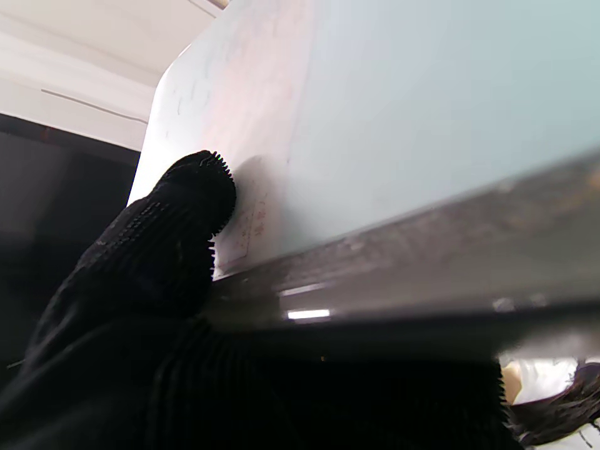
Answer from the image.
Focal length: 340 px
(1) Camera distance of the point at (73, 237), in m? Leave out the unit.
Solution: 1.728
(2) Guess how far the point at (90, 29) is from the lens. Answer in m. Leave out the unit.
Solution: 0.565
(3) Measure how much further back the point at (123, 134) is relative to the point at (62, 81). Answer in m. Leave out the unit.
Solution: 0.155
(4) How much extra distance from the camera does the point at (75, 89) have compared with the point at (8, 47), in m? Leave out the unit.
Solution: 0.108
(5) How far does the point at (77, 102) lie from the point of view of this shot, in m? Leave out the unit.
Solution: 0.683
(6) What's the straight distance from the point at (73, 237) over to the point at (77, 102), in m? Leave out the unit.
Solution: 1.326
